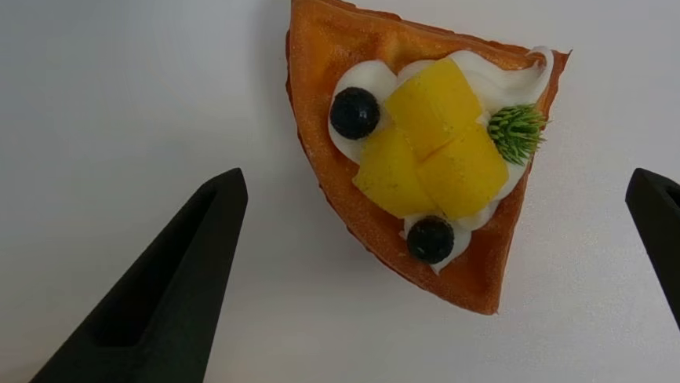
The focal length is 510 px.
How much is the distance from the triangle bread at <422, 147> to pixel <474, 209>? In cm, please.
2.1cm
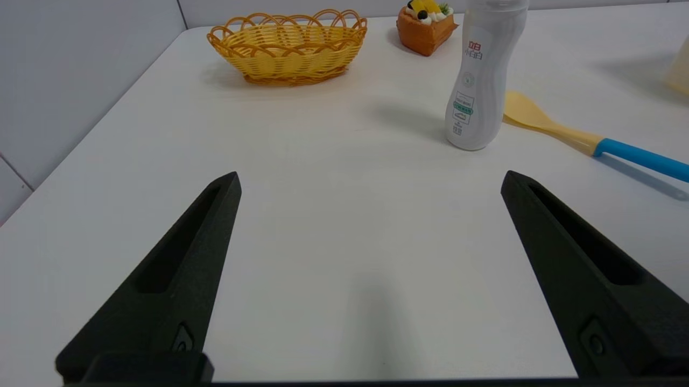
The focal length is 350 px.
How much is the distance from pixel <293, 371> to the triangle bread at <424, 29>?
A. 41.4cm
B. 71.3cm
A
